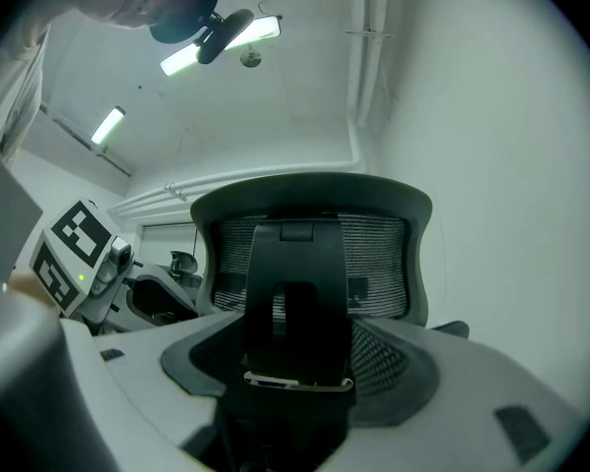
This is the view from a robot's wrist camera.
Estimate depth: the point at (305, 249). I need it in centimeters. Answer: 9.6
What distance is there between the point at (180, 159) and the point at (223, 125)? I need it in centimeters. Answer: 115.9
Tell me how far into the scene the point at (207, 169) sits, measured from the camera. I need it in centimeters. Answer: 220.5
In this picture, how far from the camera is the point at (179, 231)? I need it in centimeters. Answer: 239.3
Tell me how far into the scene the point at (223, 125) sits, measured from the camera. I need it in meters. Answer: 2.039
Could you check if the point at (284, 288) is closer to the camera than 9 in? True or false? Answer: True.
